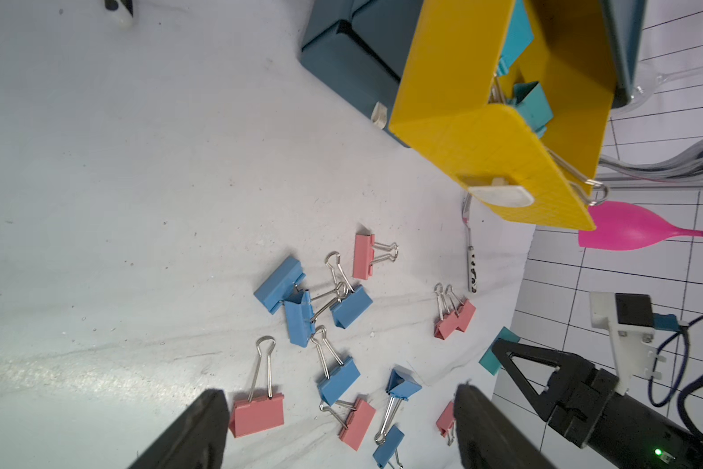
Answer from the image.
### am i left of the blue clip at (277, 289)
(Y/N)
N

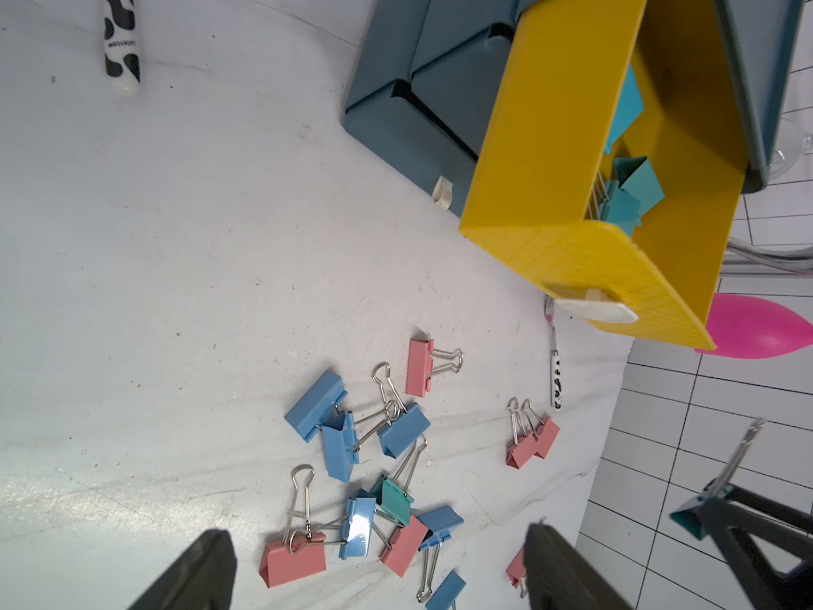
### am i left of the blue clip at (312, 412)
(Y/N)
N

